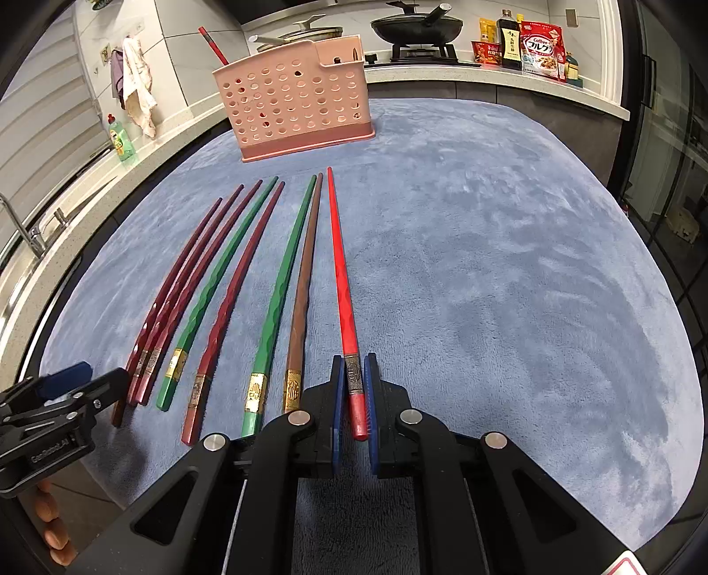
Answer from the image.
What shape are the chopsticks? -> Long, thin and tapered
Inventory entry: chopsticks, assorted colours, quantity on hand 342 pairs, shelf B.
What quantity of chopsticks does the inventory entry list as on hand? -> The entry lists 342 pairs on hand.
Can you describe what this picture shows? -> A gripper is at a bright red chopstick beside a row of dark red, green and brown ones on a mottled blue surface, with a pink basket and a kitchen counter behind.
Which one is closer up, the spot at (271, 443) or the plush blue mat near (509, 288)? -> spot at (271, 443)
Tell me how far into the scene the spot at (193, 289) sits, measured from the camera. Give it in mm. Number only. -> 176
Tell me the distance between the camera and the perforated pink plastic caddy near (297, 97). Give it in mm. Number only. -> 256
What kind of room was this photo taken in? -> A kitchen
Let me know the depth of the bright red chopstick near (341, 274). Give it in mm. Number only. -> 161
